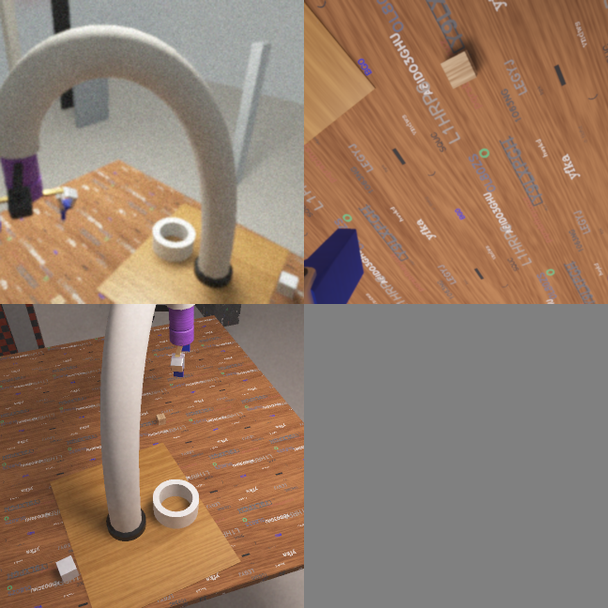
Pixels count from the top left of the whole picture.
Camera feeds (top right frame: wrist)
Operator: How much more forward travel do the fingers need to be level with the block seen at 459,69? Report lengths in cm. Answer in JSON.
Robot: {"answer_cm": 16.4}
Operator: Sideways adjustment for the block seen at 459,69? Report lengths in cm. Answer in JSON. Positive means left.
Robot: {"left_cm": 2.4}
